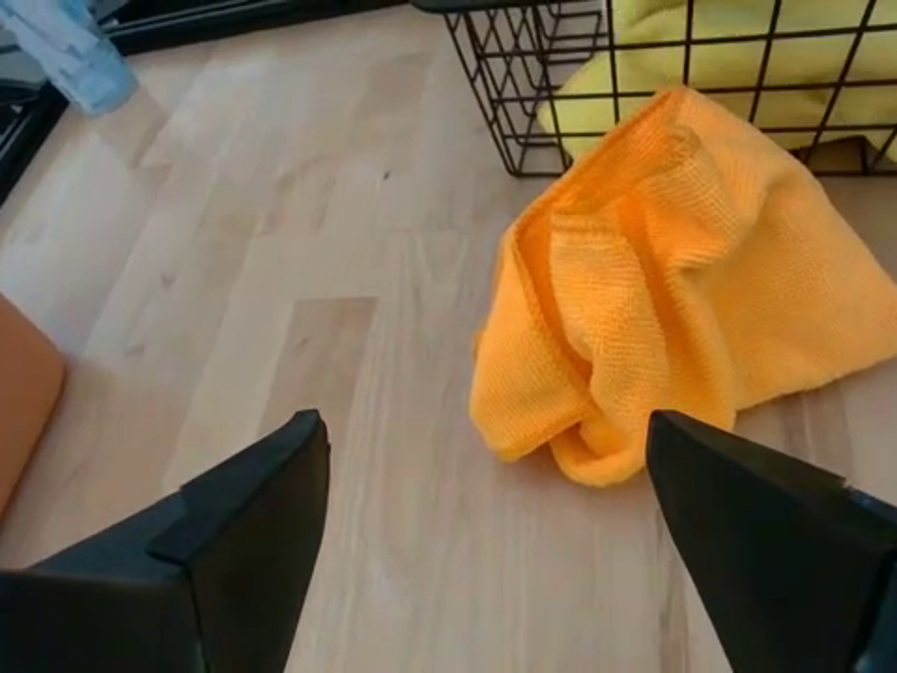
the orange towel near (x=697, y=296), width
14.9 centimetres
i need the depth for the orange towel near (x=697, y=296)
20.5 centimetres
